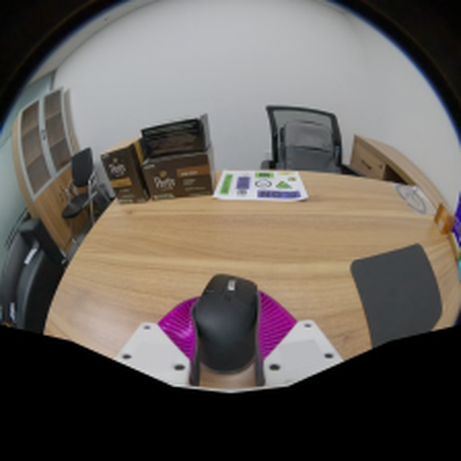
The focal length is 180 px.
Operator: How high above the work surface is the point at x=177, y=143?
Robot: roughly 12.4 cm
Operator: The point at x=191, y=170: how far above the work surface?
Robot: roughly 6.4 cm
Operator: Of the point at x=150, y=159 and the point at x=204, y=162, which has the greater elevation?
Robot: the point at x=150, y=159
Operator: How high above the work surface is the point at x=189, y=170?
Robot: roughly 6.5 cm
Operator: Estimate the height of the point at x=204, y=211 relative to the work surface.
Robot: roughly 0.0 cm
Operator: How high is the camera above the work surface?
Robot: roughly 20.7 cm
